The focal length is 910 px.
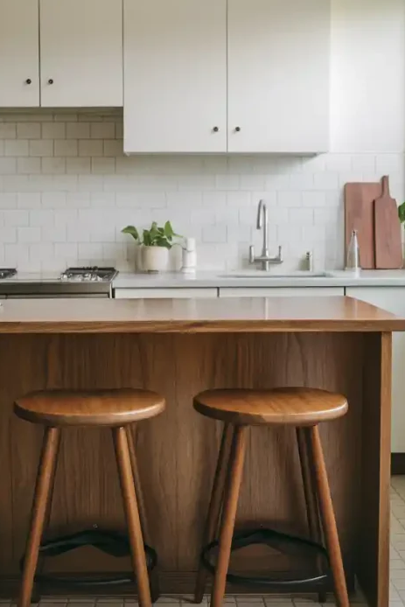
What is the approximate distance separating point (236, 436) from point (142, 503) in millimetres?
515

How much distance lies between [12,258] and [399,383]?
2231 millimetres

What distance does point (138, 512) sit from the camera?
114 inches

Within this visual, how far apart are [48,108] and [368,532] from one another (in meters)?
2.96

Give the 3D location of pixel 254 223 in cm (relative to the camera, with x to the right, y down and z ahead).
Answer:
(30, -46, 519)

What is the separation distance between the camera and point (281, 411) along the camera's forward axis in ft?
8.30

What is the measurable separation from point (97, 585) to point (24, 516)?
0.37 metres

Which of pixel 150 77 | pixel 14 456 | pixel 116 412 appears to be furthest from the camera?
pixel 150 77

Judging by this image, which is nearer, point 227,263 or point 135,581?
point 135,581

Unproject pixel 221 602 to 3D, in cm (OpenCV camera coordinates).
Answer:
(5, 85, 261)

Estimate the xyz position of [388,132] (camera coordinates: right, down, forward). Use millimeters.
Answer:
(1050, -964, 5135)

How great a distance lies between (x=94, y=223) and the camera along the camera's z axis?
16.9ft

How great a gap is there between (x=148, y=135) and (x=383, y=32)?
1.47m

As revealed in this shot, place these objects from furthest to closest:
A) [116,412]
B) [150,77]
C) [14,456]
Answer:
[150,77]
[14,456]
[116,412]

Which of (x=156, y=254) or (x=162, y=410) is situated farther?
(x=156, y=254)

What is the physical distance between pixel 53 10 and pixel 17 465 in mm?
2703

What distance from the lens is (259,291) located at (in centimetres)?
458

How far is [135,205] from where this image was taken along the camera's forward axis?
5.16 meters

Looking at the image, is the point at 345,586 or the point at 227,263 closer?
the point at 345,586

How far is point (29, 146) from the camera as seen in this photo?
5107 mm

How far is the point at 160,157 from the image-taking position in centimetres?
512

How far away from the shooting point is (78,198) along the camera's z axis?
16.9 ft

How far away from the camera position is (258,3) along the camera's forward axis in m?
4.76
